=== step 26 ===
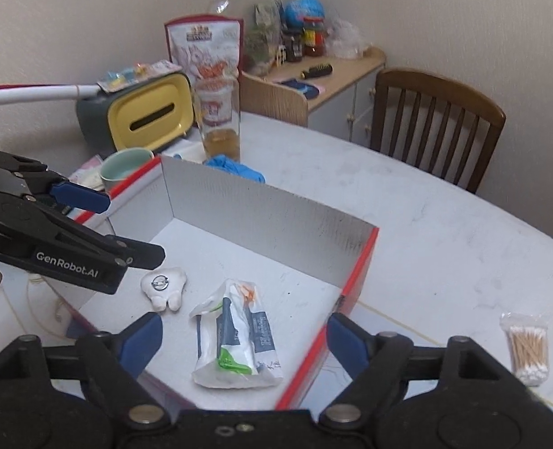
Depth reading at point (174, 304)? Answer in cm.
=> 34.3 centimeters
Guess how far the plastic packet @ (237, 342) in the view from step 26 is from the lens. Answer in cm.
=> 27.6 centimeters
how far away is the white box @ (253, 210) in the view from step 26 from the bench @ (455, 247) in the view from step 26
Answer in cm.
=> 28.7 centimeters
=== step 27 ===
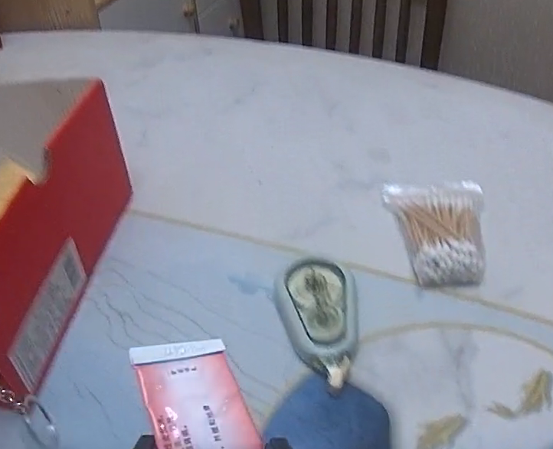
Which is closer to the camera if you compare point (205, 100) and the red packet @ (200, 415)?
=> The red packet @ (200, 415)
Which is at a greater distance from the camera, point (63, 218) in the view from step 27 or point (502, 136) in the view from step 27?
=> Point (502, 136) in the view from step 27
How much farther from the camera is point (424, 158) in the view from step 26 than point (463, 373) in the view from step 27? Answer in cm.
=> 80.1 centimeters
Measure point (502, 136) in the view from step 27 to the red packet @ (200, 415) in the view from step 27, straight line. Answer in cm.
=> 45.4 centimeters
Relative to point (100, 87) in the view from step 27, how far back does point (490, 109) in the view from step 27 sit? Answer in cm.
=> 15.9 centimeters
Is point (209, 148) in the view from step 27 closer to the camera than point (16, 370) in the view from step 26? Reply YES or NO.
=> NO
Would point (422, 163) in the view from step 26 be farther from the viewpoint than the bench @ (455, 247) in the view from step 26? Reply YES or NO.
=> YES
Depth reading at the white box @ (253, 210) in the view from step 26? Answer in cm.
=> 37.4 centimeters
